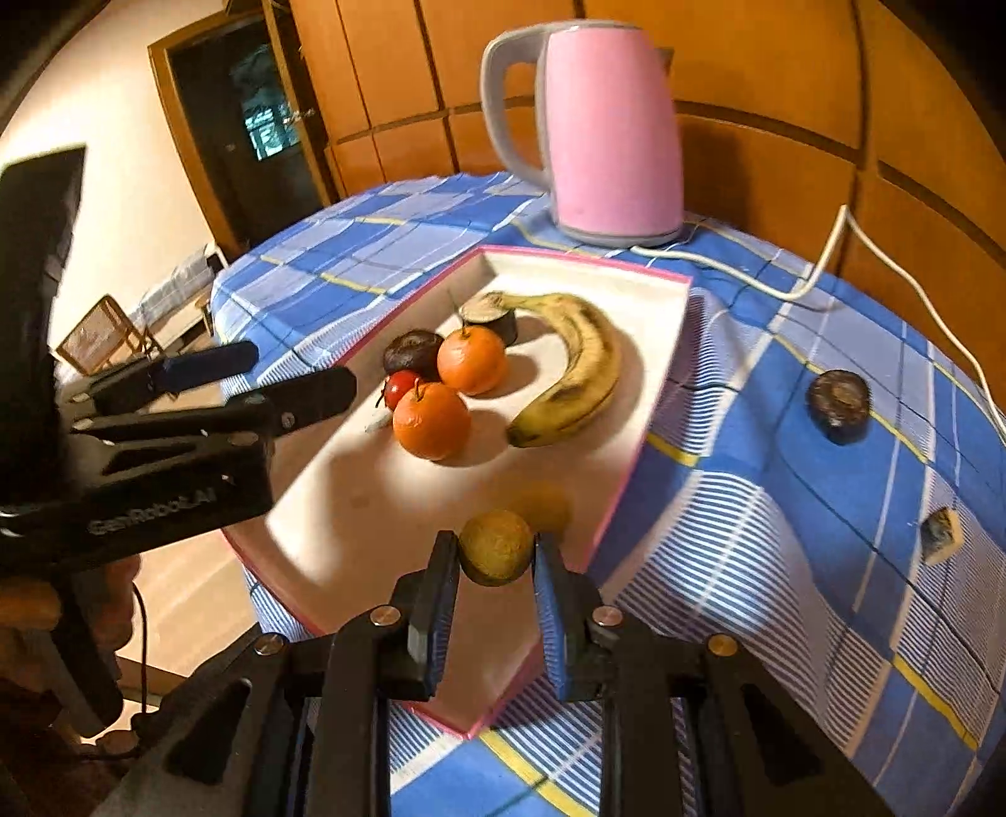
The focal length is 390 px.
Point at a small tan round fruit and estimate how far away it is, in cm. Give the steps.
Pixel: (497, 540)
Edge pixels: (495, 510), (497, 585)
Apparent span = √((497 − 495)² + (585 − 510)²) = 75 px
True span ≈ 2.3 cm
Depth = focal length × true span ÷ apparent span = 390 × 2.3 ÷ 75 = 12.0 cm
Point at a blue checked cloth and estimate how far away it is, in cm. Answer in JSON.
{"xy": [773, 534], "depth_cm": 12.2}
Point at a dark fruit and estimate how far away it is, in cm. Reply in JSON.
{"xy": [414, 352], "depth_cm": 22.7}
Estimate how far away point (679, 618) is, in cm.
12.8
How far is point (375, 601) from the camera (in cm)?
15.6
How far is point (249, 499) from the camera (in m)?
0.076
